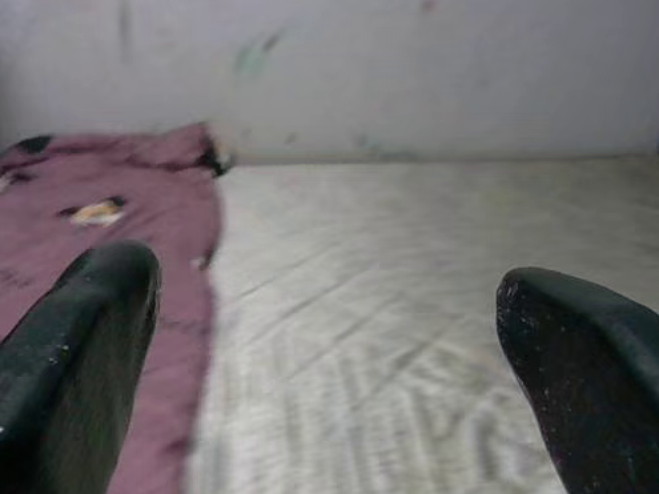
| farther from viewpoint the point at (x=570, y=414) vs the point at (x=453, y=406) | the point at (x=453, y=406) |
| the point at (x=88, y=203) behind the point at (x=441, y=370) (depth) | 35.4 cm |
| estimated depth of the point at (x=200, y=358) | 67.7 cm |
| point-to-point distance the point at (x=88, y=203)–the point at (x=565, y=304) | 110.2 cm |
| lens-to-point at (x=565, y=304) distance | 8.5 cm |
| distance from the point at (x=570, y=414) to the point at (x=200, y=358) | 63.8 cm |
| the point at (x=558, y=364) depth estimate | 8.6 cm |
